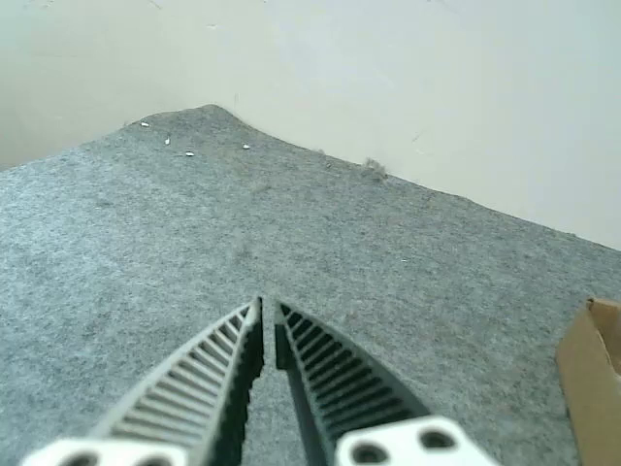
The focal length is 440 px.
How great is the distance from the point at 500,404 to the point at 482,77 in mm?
339

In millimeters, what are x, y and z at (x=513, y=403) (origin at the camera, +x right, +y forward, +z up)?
(148, 317, -120)

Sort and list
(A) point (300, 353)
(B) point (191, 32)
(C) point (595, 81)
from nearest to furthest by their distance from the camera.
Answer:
(A) point (300, 353) < (C) point (595, 81) < (B) point (191, 32)

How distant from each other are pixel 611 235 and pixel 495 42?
0.25 metres

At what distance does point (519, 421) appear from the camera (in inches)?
12.02

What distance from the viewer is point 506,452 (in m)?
0.29

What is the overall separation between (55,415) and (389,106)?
456 millimetres

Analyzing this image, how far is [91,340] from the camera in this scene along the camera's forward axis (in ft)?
1.01

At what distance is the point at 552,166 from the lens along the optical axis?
488 millimetres

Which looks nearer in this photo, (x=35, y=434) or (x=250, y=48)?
(x=35, y=434)

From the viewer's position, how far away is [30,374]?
11.09 inches

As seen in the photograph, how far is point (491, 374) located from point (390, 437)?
0.985ft

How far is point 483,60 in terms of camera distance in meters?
0.47

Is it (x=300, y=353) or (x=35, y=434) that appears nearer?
(x=300, y=353)

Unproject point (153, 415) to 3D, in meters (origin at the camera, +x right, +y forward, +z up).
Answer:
(-0.030, 0.084, -0.034)

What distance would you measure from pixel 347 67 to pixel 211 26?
199 mm

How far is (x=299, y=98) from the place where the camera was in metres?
0.59

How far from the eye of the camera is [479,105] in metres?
0.49

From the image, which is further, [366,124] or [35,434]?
[366,124]

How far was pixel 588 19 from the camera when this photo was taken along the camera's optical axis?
0.41 meters

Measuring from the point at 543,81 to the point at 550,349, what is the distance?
275 millimetres

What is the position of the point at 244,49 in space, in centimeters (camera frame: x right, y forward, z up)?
(-8.6, 58.3, 24.7)

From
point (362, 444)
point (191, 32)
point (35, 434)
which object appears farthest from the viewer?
point (191, 32)
